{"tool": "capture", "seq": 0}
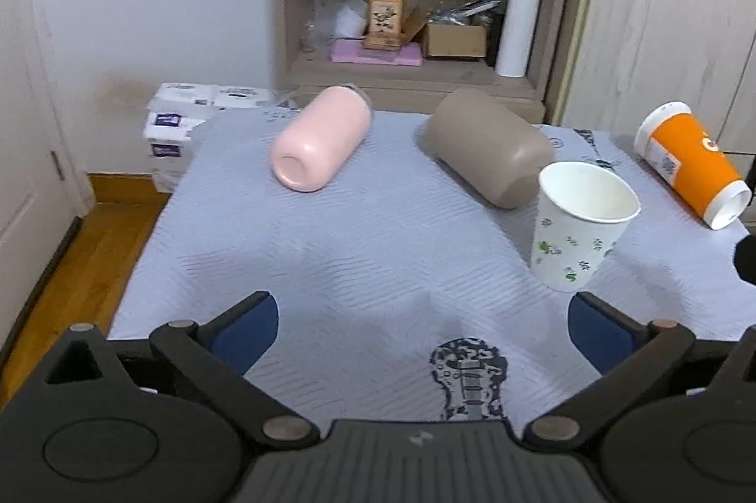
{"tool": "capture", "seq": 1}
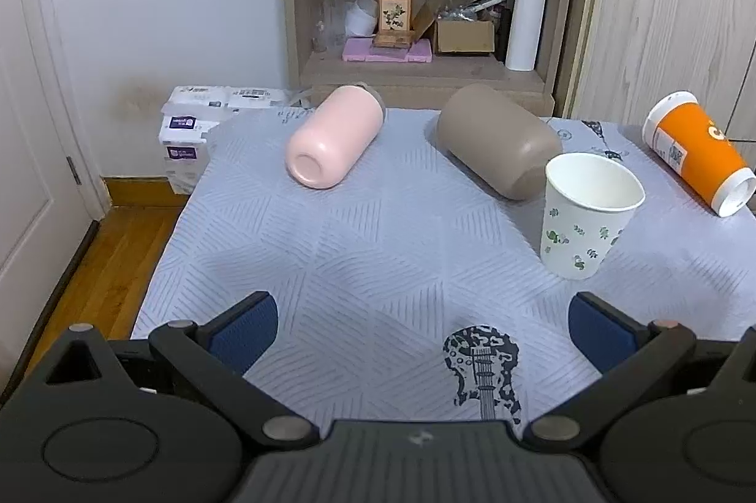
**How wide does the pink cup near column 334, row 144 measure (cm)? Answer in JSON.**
{"result_cm": 6.2}

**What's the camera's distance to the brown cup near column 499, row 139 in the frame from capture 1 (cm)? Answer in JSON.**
{"result_cm": 38.6}

